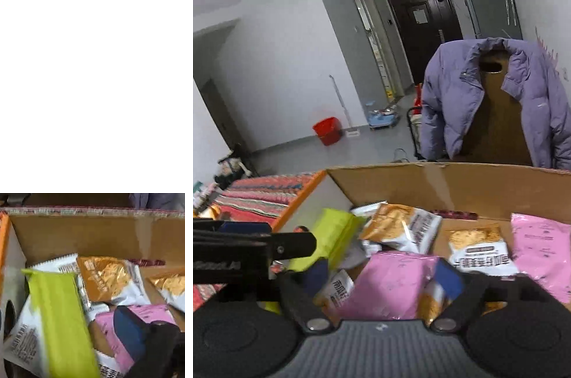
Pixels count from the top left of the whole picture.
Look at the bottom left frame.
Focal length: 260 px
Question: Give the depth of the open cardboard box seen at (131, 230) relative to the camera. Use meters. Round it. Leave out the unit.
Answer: 0.28

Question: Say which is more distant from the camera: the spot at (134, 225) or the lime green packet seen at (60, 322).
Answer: spot at (134, 225)

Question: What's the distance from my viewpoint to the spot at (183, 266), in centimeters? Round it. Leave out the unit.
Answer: 33

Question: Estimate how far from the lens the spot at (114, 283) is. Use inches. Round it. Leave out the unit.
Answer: 10

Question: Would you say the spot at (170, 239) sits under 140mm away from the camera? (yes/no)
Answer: No.

